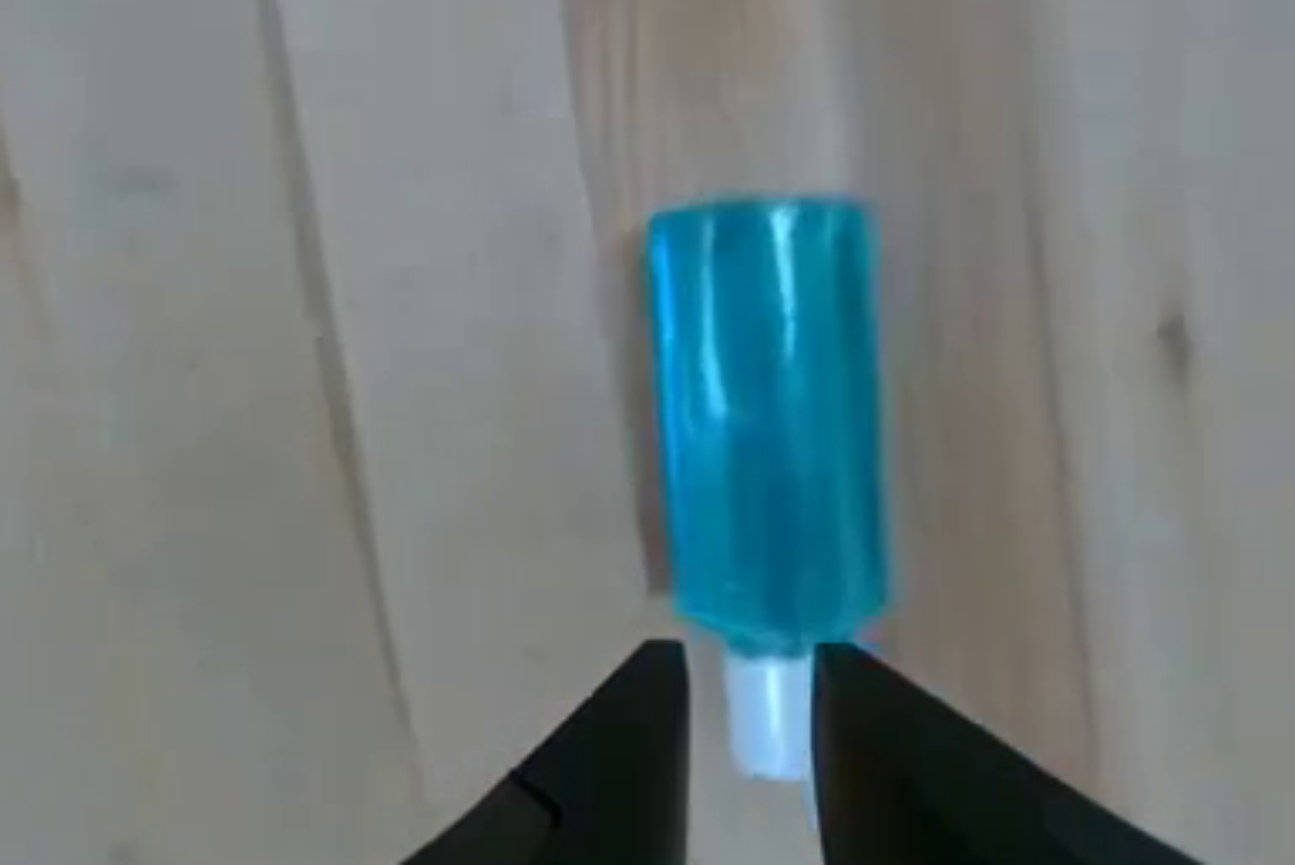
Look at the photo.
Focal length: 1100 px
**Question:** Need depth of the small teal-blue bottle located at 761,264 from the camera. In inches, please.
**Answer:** It's 6.5 in away.

